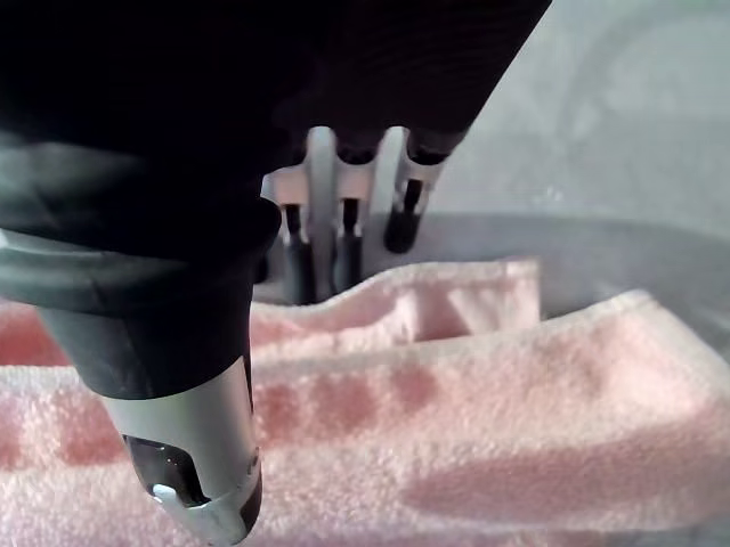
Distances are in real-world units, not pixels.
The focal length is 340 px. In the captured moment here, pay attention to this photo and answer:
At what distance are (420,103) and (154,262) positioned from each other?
60 mm

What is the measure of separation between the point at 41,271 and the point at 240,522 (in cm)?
6.9

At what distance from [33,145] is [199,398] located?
4.5cm

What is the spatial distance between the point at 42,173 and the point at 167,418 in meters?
0.045

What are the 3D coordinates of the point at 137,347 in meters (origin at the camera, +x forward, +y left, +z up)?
(0.058, 0.037, -0.010)

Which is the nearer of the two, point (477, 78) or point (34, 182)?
point (34, 182)

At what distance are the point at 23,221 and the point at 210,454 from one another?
52 mm

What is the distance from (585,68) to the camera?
0.518 ft

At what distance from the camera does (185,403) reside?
6.3 cm

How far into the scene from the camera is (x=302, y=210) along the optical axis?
0.154 m

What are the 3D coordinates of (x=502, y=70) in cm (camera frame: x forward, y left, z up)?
(6.7, -2.9, 4.3)

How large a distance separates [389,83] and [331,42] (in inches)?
0.73

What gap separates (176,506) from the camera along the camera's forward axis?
0.072 metres

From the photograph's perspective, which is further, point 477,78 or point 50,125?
point 477,78

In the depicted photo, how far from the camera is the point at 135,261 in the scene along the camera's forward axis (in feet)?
0.169

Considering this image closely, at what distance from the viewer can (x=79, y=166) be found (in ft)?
0.130

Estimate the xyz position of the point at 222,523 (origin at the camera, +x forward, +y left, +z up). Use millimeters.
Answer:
(78, 30, -54)

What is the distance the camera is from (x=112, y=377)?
2.38 inches

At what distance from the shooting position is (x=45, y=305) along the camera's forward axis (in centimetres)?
5.2

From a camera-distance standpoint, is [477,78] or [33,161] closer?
[33,161]

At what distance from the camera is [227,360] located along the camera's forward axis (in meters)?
0.065
